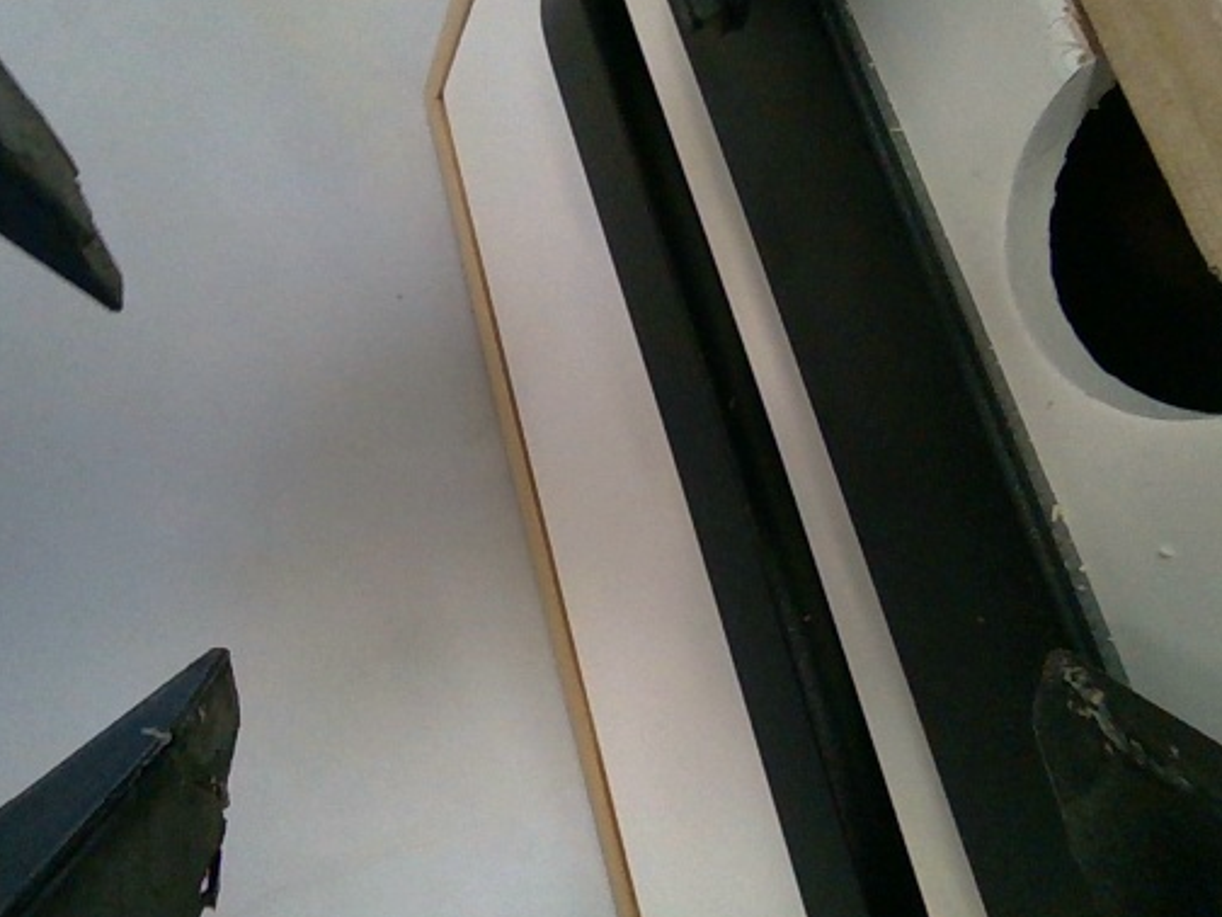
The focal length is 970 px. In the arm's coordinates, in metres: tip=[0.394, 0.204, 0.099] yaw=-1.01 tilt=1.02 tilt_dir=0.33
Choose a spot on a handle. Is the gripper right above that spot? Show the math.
Handle: pixel (711, 450)
Spot straight below the gripper: (337, 820)
Offset right in the picture: about 0.011 m
Offset up in the picture: about 0.027 m
Picture right, in the arm's axes = (cos(yaw), sin(yaw)) = (cos(-1.01), sin(-1.01)) = (0.532, -0.847)
Picture up, in the arm's axes = (-sin(yaw), cos(yaw)) = (0.847, 0.532)
Move = offset right * picture right + offset up * picture up = 0.011 * (0.532, -0.847) + 0.027 * (0.847, 0.532) = (0.029, 0.005) m
New position = tip + move = (0.394, 0.204) + (0.029, 0.005) = (0.423, 0.209) m
Distance to move = sqrt(0.029^2 + 0.005^2) = 0.029 m
Lined up (within 0.02 m)? 0.029 >= 0.02, so no
